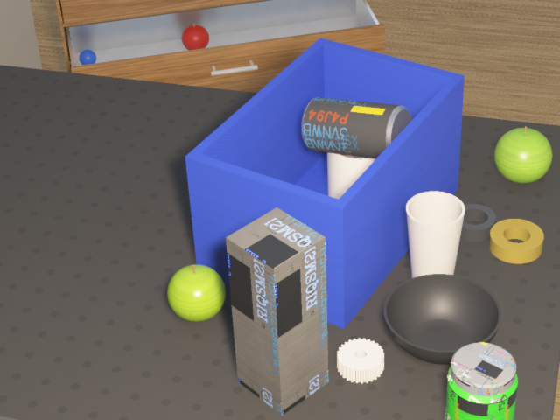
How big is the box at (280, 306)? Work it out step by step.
Actual span ≈ 21.6 cm
Edge pixels: (273, 209), (289, 410)
Span in the image = √((289 − 273)² + (410 − 209)²) = 202 px
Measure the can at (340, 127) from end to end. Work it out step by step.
Actual span ≈ 12.4 cm
Edge pixels: (301, 123), (399, 133)
Span in the image = √((399 − 301)² + (133 − 123)²) = 99 px
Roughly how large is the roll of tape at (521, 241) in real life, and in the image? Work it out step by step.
Actual span ≈ 6.1 cm
Edge pixels: (490, 238), (542, 244)
Span in the image = √((542 − 490)² + (244 − 238)²) = 52 px
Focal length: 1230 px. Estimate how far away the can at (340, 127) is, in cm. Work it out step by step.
Distance = focal length × actual span ÷ span in the image = 1230 × 12.4 ÷ 99 = 154.1 cm
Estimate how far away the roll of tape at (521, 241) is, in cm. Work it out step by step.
Distance = focal length × actual span ÷ span in the image = 1230 × 6.1 ÷ 52 = 144.3 cm
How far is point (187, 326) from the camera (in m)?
1.39
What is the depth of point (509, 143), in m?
1.55
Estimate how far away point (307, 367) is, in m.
1.27
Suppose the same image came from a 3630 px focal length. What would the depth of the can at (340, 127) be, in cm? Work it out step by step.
Distance = focal length × actual span ÷ span in the image = 3630 × 12.4 ÷ 99 = 454.7 cm
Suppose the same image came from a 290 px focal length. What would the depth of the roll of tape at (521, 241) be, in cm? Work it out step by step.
Distance = focal length × actual span ÷ span in the image = 290 × 6.1 ÷ 52 = 34.0 cm
